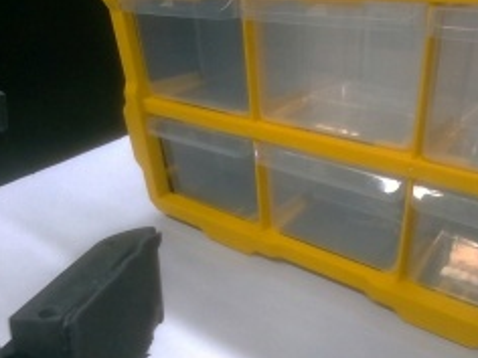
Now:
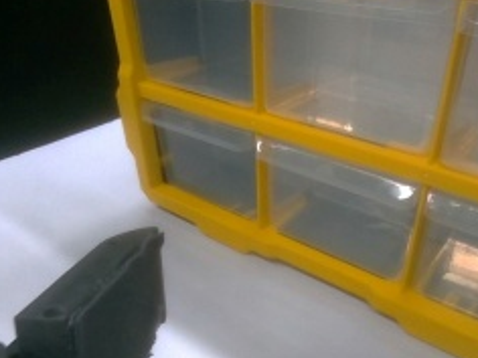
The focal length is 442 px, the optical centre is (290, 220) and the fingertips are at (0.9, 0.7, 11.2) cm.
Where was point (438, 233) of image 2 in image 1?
[428, 225]
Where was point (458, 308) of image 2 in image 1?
[451, 294]
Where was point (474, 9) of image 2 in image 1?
[441, 14]
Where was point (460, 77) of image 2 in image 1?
[435, 78]
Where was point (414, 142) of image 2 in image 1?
[398, 139]
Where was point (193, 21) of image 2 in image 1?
[192, 39]
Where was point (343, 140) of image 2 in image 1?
[333, 141]
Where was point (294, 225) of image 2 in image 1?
[295, 225]
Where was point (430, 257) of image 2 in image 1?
[423, 249]
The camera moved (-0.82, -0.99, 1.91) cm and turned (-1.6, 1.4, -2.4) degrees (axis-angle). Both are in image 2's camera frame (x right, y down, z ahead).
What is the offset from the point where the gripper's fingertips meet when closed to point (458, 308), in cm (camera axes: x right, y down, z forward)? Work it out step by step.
Same point in image 1: (451, 294)
Lens distortion: small
With the camera's turn undone = (451, 294) rotated by (1.6, -1.4, 2.4) degrees = (435, 287)
Parallax in x = 435 - 458 = -23 px
Pixels from centre = 435 - 290 = 145 px
Depth = (focal length × move right - pixels from centre × move ahead) / parallax = (442 × (-0.82) - 145 × 1.91) / (-23) = (-362.44 - 276.95) / (-23) = -639.39 / (-23) = 27.8 cm
Right of the camera = (x - centre x) × depth / focal length = (458 - 290) × 27.8 / 442 = 10.6 cm
Down from the camera = (y - centre y) × depth / focal length = (308 - 220) × 27.8 / 442 = 5.5 cm
From the fingertips = (right, down, depth) - fingertips = (10.6, 5.5, 27.8) - (0.9, 0.7, 11.2) = (9.7, 4.8, 16.6) cm
Would closing now pinch that exact spot? no
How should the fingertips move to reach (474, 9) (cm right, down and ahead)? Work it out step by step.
Same point in image 1: (441, 14)
Lens distortion: small
With the camera's turn undone = (441, 14) rotated by (1.6, -1.4, 2.4) degrees = (440, 7)
Parallax in x = 440 - 474 = -34 px
Pixels from centre = 440 - 290 = 150 px
Depth = (focal length × move right - pixels from centre × move ahead) / parallax = (442 × (-0.82) - 150 × 1.91) / (-34) = (-362.44 - 286.5) / (-34) = -648.94 / (-34) = 19.1 cm
Right of the camera = (x - centre x) × depth / focal length = (474 - 290) × 19.1 / 442 = 8.0 cm
Down from the camera = (y - centre y) × depth / focal length = (9 - 220) × 19.1 / 442 = -9.1 cm
From the fingertips = (right, down, depth) - fingertips = (8.0, -9.1, 19.1) - (0.9, 0.7, 11.2) = (7.1, -9.8, 7.9) cm
Would closing now pinch that exact spot? no
